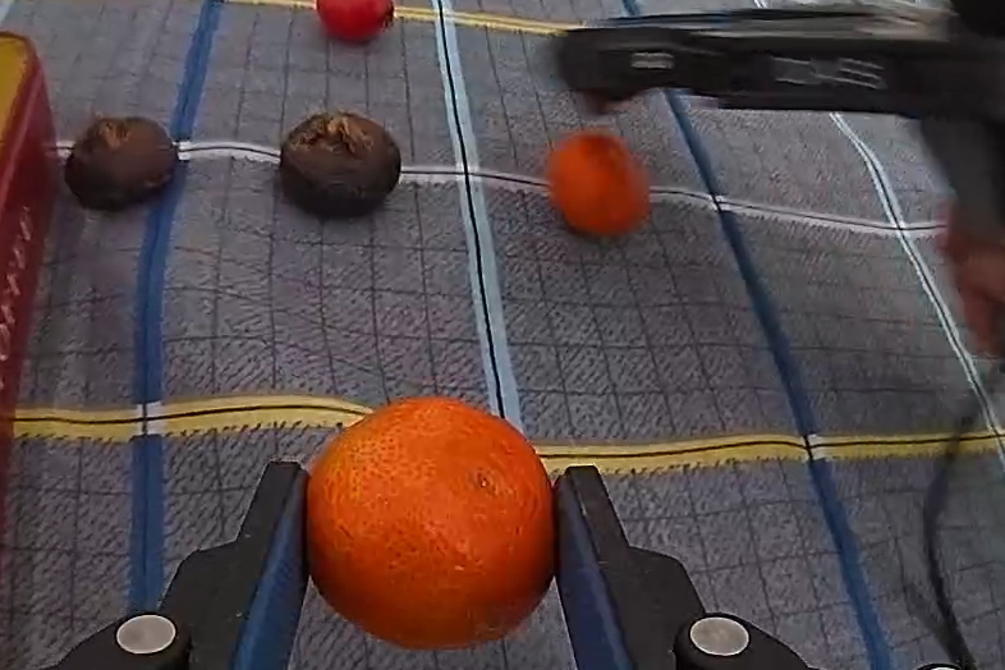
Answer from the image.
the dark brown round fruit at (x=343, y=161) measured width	0.039 m
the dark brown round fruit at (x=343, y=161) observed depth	0.250 m
